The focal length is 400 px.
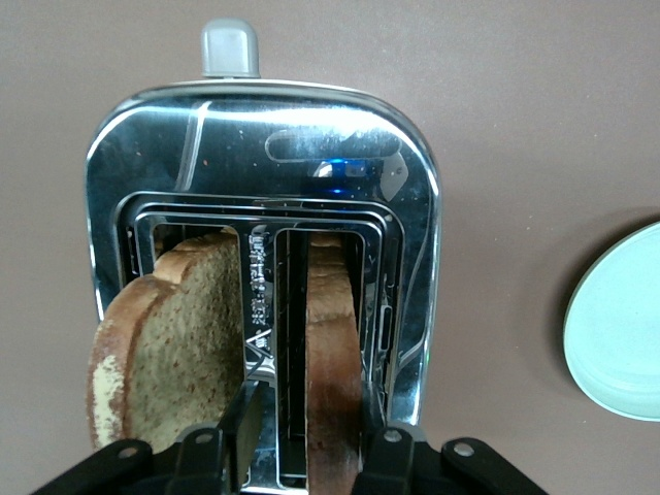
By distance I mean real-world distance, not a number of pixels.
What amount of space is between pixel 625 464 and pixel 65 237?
60.1 cm

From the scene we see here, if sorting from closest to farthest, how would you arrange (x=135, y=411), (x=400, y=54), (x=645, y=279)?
(x=135, y=411), (x=400, y=54), (x=645, y=279)

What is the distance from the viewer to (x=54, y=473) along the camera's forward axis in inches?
17.93

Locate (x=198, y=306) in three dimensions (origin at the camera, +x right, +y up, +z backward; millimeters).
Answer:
(-58, -24, -171)

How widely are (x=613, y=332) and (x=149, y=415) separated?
0.390 meters

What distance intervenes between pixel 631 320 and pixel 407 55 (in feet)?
1.004

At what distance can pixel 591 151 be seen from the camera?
0.320m

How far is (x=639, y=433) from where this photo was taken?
1.318 feet

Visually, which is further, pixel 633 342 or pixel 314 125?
pixel 633 342

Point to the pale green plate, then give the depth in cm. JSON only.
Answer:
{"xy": [620, 330], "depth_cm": 36.3}

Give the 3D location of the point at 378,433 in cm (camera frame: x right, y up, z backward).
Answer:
(1.3, -5.4, -11.7)

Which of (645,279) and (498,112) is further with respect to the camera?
(645,279)

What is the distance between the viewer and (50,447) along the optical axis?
17.46 inches

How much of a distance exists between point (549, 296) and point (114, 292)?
0.347 m

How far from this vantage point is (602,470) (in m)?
0.419

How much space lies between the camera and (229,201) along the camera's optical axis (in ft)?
0.518

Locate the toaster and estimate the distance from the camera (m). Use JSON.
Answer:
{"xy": [258, 155], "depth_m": 0.151}

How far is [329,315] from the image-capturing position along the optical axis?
0.485ft

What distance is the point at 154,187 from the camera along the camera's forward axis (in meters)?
0.157
